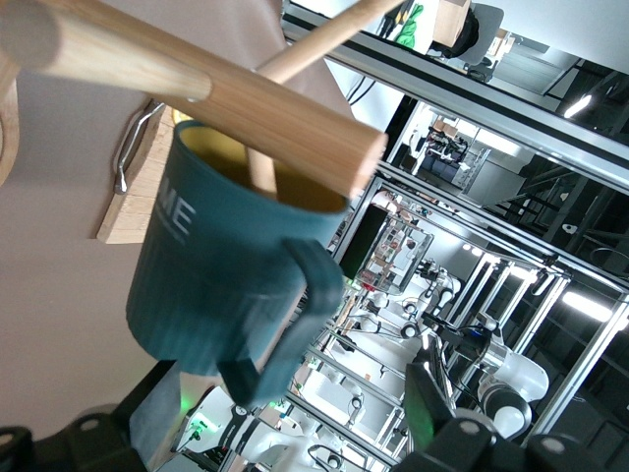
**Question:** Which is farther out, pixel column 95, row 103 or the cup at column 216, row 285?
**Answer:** pixel column 95, row 103

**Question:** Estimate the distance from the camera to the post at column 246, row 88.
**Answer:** 0.126 meters

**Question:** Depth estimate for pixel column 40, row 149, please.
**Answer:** 0.333 meters

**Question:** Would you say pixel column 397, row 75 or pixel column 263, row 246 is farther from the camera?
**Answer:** pixel column 397, row 75

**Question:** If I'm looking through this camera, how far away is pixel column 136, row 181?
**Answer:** 0.433 meters

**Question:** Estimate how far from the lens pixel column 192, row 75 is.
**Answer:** 0.110 meters

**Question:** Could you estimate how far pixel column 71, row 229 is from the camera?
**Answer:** 0.404 meters

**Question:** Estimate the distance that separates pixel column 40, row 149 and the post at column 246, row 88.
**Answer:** 0.304 meters

